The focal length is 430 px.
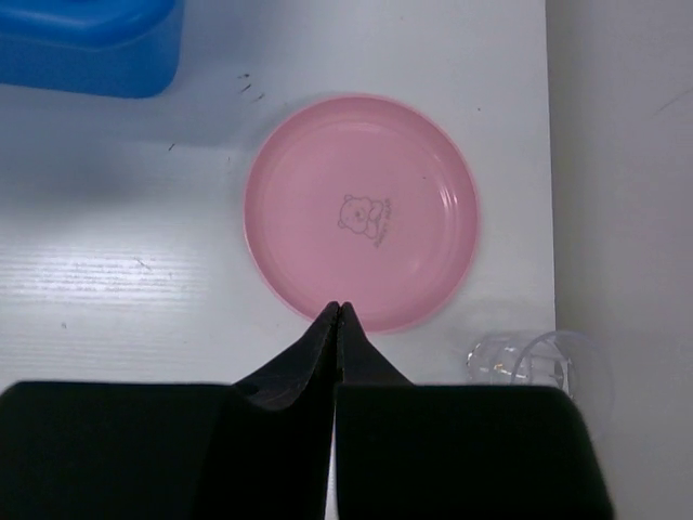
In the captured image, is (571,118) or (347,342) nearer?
(347,342)

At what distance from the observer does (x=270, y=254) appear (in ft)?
1.15

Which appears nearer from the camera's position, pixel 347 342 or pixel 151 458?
pixel 151 458

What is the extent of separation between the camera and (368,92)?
0.38 m

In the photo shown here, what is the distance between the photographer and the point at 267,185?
0.35m

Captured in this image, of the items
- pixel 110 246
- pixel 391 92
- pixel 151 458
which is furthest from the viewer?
pixel 391 92

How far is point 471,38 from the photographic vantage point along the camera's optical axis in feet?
1.33

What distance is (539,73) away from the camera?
0.42m

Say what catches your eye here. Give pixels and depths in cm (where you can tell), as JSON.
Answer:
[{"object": "small clear cup", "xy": [536, 363]}, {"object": "side wall", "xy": [628, 217], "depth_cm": 35.7}]

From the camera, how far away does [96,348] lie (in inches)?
12.59

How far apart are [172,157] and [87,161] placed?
6.4 cm

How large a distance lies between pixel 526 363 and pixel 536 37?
1.047 feet

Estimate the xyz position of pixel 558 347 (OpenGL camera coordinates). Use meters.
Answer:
(0.189, -0.084, -0.395)

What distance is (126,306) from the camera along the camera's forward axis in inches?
12.85

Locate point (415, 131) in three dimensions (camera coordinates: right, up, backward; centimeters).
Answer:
(5.2, 11.0, -37.1)

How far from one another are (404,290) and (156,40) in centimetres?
25.7

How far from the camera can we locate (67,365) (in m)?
0.32

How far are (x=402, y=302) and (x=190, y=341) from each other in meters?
0.18
